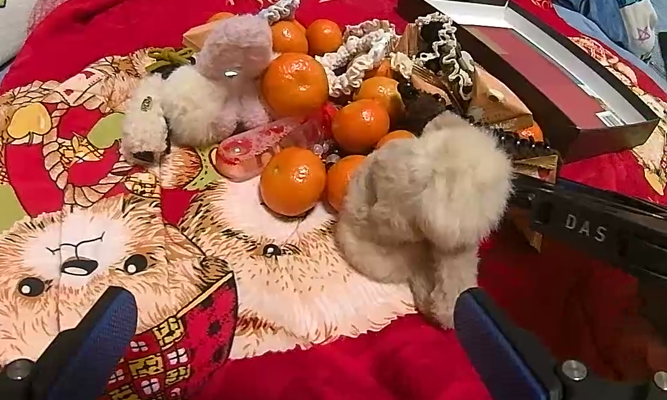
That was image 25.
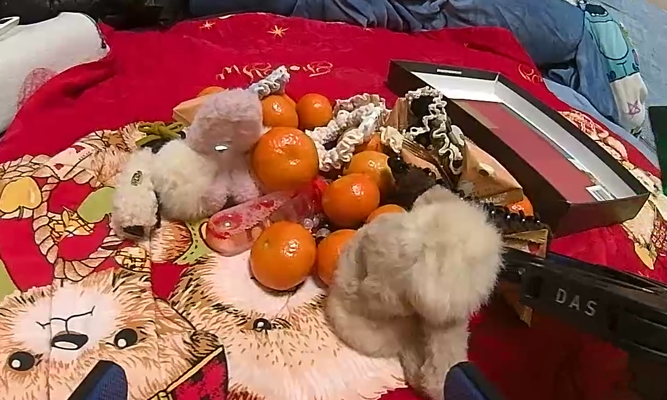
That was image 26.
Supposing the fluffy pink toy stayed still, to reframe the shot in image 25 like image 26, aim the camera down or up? Up.
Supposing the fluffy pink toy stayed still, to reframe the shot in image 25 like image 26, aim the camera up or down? Up.
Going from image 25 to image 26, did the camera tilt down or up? Up.
